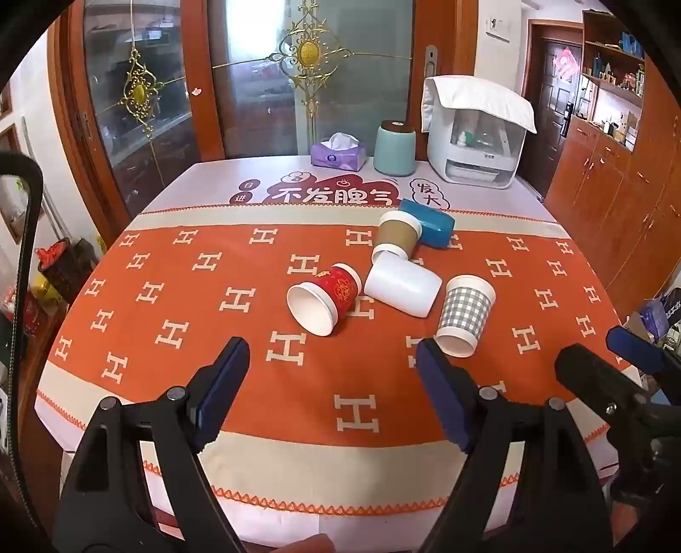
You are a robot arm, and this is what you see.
Operator: Figure out whether the point at (292, 63) or the point at (419, 385) is nearer the camera.
1: the point at (292, 63) 2: the point at (419, 385)
Robot: 2
Operator: Figure out whether the point at (202, 282) or the point at (321, 143) is nearer the camera.
1: the point at (321, 143) 2: the point at (202, 282)
Robot: 2
Operator: Figure out whether the point at (406, 483) or the point at (350, 261) is nearer the camera.
1: the point at (406, 483) 2: the point at (350, 261)
Robot: 1
Operator: In this picture, how far from the camera is the point at (360, 194)?
1: 15.5 cm 2: 7.9 cm 3: 30.4 cm 4: 59.6 cm
Robot: 4
